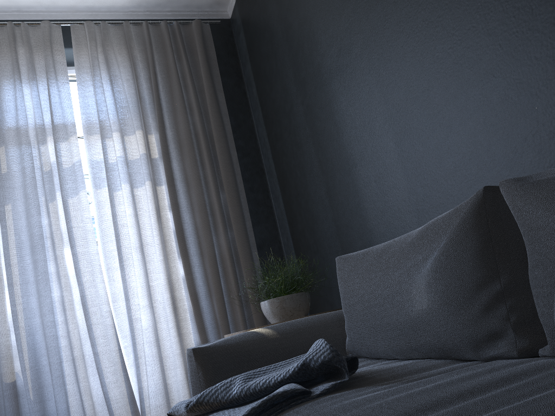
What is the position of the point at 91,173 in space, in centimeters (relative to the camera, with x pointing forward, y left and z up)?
(292, 113, 26)

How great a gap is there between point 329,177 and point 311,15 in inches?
32.4

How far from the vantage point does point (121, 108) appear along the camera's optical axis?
9.99ft

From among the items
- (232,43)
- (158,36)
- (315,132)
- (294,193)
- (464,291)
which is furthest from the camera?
(232,43)

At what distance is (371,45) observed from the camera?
6.44 ft

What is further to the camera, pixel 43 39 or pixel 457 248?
pixel 43 39

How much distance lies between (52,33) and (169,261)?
65.5 inches

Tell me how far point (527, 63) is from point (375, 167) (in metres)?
0.84

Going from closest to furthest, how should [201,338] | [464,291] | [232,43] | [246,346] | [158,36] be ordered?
[464,291], [246,346], [201,338], [158,36], [232,43]

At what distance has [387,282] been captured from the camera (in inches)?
53.6

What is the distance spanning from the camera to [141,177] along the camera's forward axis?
9.75ft

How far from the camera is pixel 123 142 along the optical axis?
300cm

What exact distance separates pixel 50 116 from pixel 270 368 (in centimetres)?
237

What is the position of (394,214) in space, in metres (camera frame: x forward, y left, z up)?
(1.98, -0.48, 0.01)

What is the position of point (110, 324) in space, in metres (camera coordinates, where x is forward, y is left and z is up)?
(2.69, 0.93, -0.61)

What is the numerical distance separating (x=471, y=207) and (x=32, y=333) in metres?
2.37

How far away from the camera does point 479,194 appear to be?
110cm

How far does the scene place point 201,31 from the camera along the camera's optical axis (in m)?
3.37

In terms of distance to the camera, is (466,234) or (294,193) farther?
(294,193)

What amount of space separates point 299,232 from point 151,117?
1221 millimetres

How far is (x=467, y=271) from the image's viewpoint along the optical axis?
3.62 ft

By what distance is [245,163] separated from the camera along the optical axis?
342cm

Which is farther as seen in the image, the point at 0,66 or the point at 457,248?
the point at 0,66
